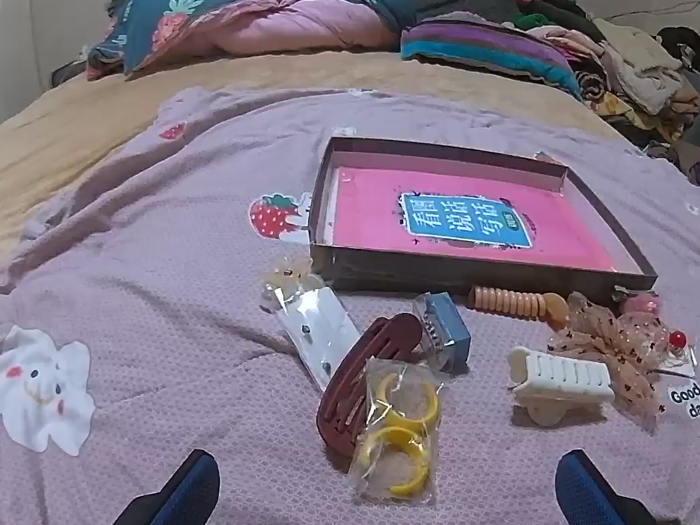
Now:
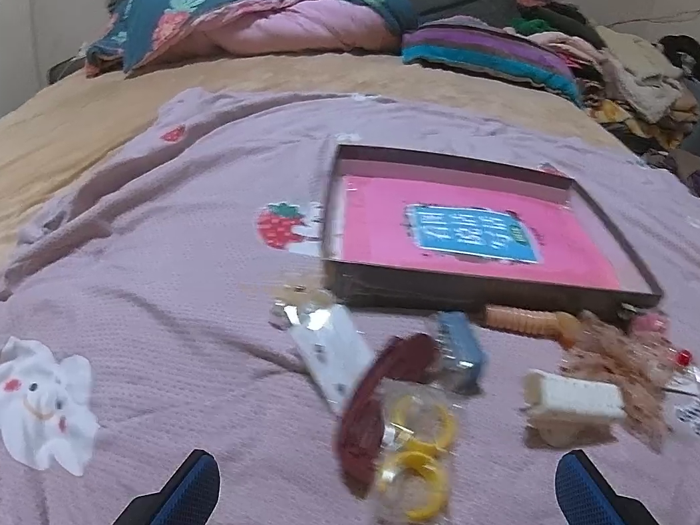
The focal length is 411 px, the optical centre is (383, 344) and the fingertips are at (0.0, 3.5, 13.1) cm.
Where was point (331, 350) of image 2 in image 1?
[318, 331]
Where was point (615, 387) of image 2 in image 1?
[605, 366]
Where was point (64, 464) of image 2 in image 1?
[61, 445]
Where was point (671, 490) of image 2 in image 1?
[666, 472]
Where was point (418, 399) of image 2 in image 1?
[405, 378]
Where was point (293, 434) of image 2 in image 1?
[280, 411]
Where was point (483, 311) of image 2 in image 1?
[472, 293]
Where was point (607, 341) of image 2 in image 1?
[598, 322]
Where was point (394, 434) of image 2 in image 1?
[379, 411]
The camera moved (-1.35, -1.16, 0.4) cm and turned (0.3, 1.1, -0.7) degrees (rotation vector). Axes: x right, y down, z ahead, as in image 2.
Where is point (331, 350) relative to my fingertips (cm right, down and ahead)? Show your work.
In image 1: (318, 331)
Lens distortion: small
With the camera's turn undone = (318, 331) rotated by (-0.3, -1.1, 0.7) degrees = (310, 332)
Parallax in x = 310 - 331 = -21 px
Pixels from centre = 310 - 383 = -73 px
Depth = (focal length · move right - pixels from centre · move ahead) / parallax = (411 · (-1.35) - (-73) · 0.4) / (-21) = (-554.85 - (-29.2)) / (-21) = -525.65 / (-21) = 25.0 cm
Right of the camera = (x - centre x) · depth / focal length = (331 - 383) · 25.0 / 411 = -3.2 cm
Down from the camera = (y - centre y) · depth / focal length = (350 - 344) · 25.0 / 411 = 0.4 cm
Offset = (right, down, depth) - fingertips = (-3.2, 0.4, 25.0) - (0.0, 3.5, 13.1) = (-3.2, -3.1, 11.9) cm
Between the fingers? no
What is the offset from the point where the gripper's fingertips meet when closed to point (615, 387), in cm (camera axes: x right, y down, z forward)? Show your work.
In image 1: (605, 366)
Lens distortion: too large to triangulate
Depth ≈ 24.0 cm
Right of the camera ≈ 15.4 cm
Down from the camera ≈ 2.9 cm
Offset = (right, down, depth) - fingertips = (15.4, 2.9, 24.0) - (0.0, 3.5, 13.1) = (15.4, -0.6, 10.9) cm
Between the fingers? no
